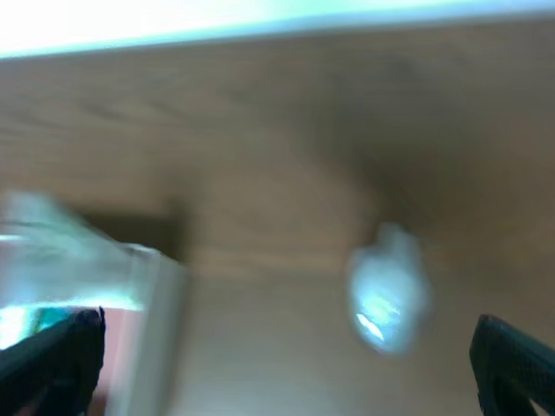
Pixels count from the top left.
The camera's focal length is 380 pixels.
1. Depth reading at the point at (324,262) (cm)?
42.1
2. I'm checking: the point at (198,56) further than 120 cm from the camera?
No.
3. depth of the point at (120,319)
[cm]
42.1
